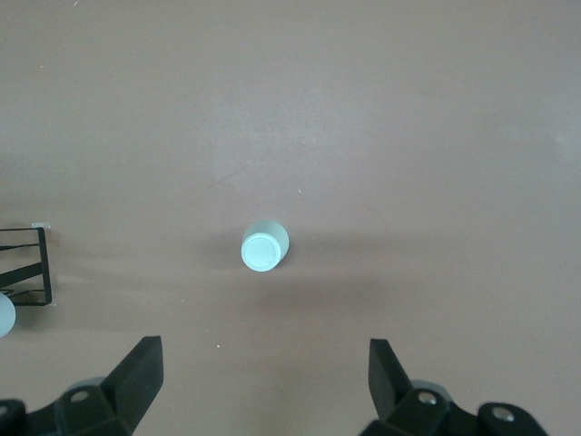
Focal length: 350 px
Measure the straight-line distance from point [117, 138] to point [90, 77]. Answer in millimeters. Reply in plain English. Straight line: 102 mm.
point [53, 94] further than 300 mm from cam Yes.
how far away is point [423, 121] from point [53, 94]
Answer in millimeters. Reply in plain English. The distance is about 589 mm.
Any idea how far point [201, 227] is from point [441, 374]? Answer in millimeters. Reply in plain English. Straight line: 478 mm.
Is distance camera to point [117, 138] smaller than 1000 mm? Yes.
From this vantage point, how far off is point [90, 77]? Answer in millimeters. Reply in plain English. Roughly 550 mm.
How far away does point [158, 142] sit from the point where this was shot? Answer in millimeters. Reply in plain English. I'd estimate 561 mm.
